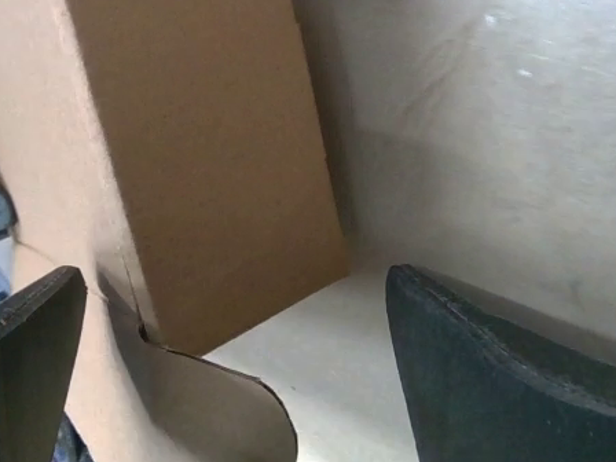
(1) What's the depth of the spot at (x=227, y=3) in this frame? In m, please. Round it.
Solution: Its depth is about 0.12 m.
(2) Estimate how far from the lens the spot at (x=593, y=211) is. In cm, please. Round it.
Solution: Maybe 11 cm.
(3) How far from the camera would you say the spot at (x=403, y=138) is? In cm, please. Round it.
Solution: It's roughly 14 cm from the lens.
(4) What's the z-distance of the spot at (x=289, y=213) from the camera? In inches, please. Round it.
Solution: 5 in from the camera.
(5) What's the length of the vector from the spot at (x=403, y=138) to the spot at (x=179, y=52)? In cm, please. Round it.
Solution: Straight line: 6 cm.
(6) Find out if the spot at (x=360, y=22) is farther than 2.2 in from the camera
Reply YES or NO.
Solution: YES.
